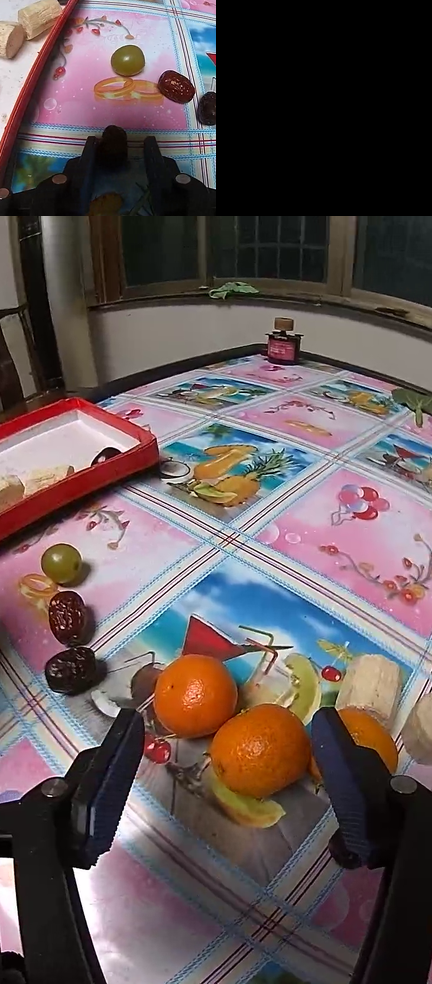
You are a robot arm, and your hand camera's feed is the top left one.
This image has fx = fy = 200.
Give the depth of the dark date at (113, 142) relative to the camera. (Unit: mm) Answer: 118
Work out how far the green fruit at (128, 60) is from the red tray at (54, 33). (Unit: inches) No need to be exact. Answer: 2
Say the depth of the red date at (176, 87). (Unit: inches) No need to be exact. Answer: 6
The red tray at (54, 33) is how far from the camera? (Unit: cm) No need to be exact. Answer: 14
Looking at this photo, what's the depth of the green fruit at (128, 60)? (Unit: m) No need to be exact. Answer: 0.15
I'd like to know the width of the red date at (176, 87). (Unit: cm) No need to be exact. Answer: 2
